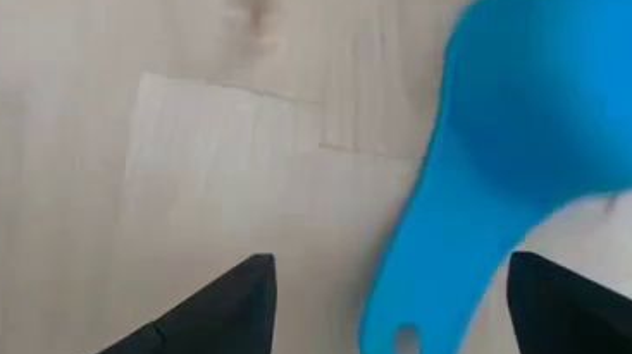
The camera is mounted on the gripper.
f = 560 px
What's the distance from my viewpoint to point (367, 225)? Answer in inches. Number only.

5.8

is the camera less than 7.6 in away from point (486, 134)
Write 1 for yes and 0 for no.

1

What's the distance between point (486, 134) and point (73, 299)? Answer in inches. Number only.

4.3

